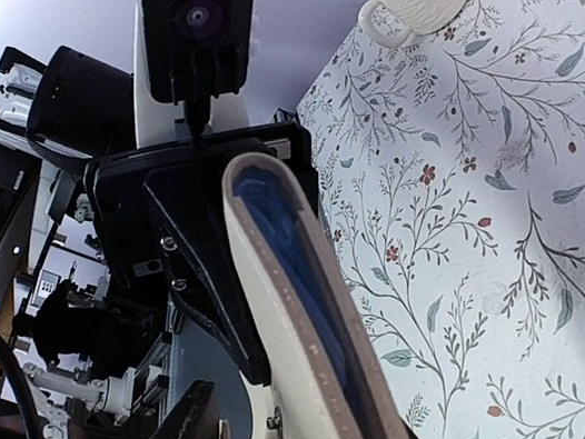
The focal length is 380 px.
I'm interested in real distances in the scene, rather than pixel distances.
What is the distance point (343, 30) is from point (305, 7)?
0.267 ft

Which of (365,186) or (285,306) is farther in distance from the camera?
(365,186)

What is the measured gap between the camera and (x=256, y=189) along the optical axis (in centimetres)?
8.4

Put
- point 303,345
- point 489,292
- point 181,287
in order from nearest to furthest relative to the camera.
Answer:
point 303,345, point 181,287, point 489,292

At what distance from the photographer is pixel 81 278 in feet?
11.243

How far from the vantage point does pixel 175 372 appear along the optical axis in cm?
72.8

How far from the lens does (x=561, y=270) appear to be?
0.628 feet

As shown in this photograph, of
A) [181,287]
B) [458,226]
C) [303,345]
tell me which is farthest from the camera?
[458,226]

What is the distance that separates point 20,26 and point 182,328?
0.698 metres

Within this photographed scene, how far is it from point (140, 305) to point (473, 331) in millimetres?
3682

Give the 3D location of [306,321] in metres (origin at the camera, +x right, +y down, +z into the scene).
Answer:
(0.002, 0.017, 0.062)

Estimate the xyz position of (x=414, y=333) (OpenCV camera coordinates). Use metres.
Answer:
(0.095, 0.090, 0.277)

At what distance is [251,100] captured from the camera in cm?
69.6

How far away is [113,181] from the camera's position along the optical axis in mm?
132

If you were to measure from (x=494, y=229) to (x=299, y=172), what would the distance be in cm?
16.2

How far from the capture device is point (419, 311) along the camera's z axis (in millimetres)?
282

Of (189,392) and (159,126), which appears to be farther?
(159,126)

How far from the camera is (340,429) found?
5.1cm

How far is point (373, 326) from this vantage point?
1.046 ft

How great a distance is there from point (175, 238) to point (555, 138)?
25.0cm

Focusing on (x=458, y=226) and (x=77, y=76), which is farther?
(x=458, y=226)

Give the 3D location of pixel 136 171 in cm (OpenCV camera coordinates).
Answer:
(-5.9, -1.8, 13.4)

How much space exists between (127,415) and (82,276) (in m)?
3.080
